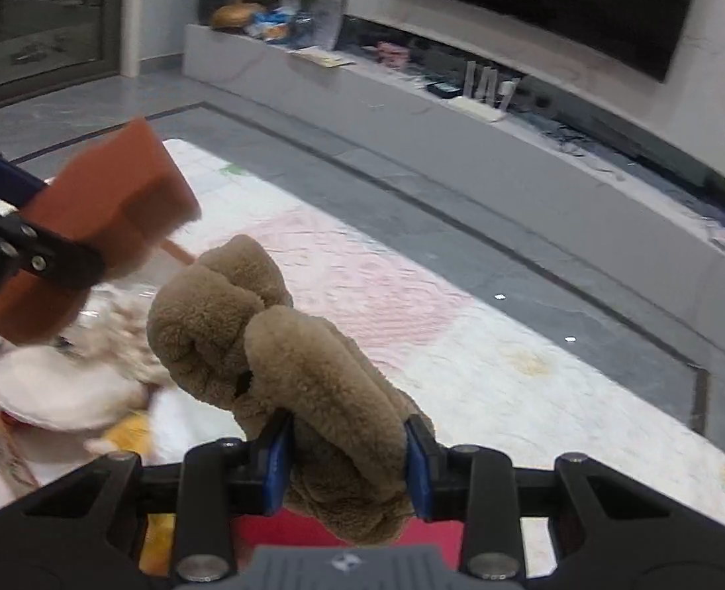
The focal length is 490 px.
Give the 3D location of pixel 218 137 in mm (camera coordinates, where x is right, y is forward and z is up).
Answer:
(-580, 1878, 638)

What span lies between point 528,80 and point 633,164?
1.705 feet

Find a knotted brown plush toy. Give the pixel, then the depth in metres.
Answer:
[285,364], 0.116 metres

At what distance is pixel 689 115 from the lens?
1397mm

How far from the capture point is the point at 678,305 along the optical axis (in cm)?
147.8

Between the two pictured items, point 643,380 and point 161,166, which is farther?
point 643,380

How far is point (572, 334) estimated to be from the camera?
1.32m

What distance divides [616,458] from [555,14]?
157.4 centimetres

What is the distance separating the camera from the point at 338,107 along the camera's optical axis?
78.75 inches

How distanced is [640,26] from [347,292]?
4.825ft

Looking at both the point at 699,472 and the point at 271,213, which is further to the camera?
the point at 271,213

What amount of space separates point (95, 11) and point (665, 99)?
271.5cm

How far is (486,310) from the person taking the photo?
2.065ft

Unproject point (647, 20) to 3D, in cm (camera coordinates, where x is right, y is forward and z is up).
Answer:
(94.9, 126.3, 91.3)

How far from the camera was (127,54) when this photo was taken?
2.31m

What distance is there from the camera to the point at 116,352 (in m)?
0.39

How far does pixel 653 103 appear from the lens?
4.807ft

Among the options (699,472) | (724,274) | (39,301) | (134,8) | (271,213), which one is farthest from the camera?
(134,8)
